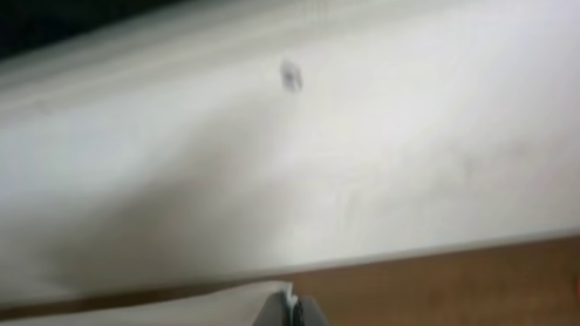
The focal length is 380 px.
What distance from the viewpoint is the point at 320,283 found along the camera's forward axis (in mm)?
554

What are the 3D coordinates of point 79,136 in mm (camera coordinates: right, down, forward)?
(-215, -27, 387)

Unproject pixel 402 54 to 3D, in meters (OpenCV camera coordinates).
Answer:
(0.093, -0.090, 0.317)

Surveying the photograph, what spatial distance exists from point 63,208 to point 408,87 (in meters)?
0.433

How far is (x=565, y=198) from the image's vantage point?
451mm

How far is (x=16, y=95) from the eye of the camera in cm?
35.3

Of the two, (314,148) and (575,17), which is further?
(314,148)

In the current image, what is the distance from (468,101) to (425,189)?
0.420ft

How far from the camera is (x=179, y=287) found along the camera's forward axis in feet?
2.033

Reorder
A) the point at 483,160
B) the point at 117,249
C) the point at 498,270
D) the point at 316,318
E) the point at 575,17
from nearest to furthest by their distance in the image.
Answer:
the point at 316,318
the point at 575,17
the point at 483,160
the point at 498,270
the point at 117,249

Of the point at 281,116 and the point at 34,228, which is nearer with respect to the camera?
the point at 281,116

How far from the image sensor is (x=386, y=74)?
13.04 inches

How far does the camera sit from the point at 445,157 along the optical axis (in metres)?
0.405

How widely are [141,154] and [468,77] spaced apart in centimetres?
32.8

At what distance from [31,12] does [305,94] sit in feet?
0.812

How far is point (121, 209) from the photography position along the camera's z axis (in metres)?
0.479

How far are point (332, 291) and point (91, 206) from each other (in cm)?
34.2

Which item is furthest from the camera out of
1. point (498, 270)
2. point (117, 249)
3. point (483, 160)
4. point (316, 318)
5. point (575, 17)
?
point (117, 249)

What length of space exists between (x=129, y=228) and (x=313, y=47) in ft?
1.168

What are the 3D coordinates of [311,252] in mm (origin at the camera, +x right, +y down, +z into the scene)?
(31, 131, 551)

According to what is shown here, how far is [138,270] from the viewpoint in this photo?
593 millimetres

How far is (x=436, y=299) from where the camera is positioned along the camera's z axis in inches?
19.36

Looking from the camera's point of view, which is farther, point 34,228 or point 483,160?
point 34,228
